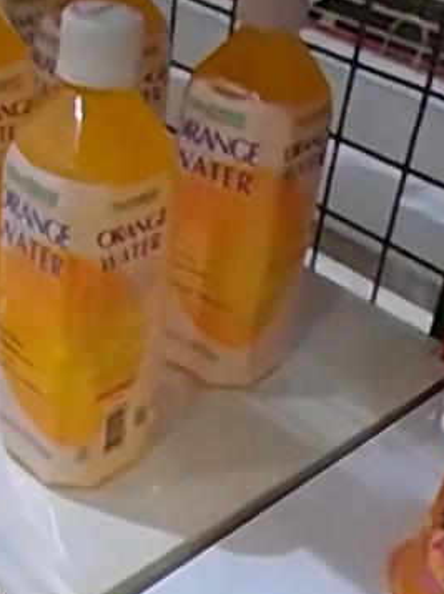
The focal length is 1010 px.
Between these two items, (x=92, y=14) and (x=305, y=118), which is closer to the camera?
(x=92, y=14)

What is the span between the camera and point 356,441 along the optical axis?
0.509 metres

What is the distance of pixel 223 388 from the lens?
0.528 meters

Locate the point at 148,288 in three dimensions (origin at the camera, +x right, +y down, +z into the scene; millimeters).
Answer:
(-30, -3, 416)

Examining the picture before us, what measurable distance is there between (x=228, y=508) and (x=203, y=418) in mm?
61

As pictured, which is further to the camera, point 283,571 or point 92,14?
point 283,571

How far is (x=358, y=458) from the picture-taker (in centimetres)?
49.7

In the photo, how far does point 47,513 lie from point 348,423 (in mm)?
169

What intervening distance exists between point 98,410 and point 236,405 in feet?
0.350

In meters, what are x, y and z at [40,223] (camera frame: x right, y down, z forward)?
(-0.069, -0.028, 0.382)

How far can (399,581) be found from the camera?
424mm

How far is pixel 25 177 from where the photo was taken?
0.382 metres

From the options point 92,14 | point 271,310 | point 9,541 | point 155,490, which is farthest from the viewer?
point 271,310

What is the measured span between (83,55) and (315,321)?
0.260m

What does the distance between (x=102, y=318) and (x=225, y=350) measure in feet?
0.393

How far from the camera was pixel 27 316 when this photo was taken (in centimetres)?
42.5

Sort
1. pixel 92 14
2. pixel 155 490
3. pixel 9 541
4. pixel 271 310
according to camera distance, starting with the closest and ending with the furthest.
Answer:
pixel 92 14, pixel 9 541, pixel 155 490, pixel 271 310

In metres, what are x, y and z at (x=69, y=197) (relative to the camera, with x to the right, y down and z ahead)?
(-0.057, -0.037, 0.373)

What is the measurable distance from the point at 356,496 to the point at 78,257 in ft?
0.611

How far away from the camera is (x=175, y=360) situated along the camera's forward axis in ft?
1.719

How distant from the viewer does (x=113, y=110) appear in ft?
1.213

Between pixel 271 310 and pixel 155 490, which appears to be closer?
pixel 155 490

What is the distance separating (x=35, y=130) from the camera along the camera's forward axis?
1.242ft
